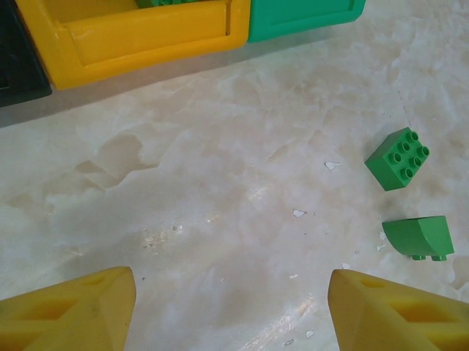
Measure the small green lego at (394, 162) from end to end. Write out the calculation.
Actual span ≈ 5.0 cm
Endpoints: (378, 181), (418, 137)
Span in pixels = sqrt((418 - 378)^2 + (181 - 137)^2) = 59 px
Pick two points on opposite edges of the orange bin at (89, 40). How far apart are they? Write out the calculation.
Actual span ≈ 11.7 cm
Endpoints: (35, 44), (243, 44)
Span in pixels = 243 - 35 = 208 px
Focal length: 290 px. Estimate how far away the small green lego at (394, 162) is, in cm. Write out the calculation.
Depth = focal length * actual span / span in pixels = 290 * 5.0 / 59 = 24.6 cm
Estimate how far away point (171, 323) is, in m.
0.163
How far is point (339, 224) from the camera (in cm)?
22.1
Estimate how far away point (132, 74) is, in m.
0.188
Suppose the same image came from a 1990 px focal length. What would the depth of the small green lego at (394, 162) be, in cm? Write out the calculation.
Depth = focal length * actual span / span in pixels = 1990 * 5.0 / 59 = 168.6 cm
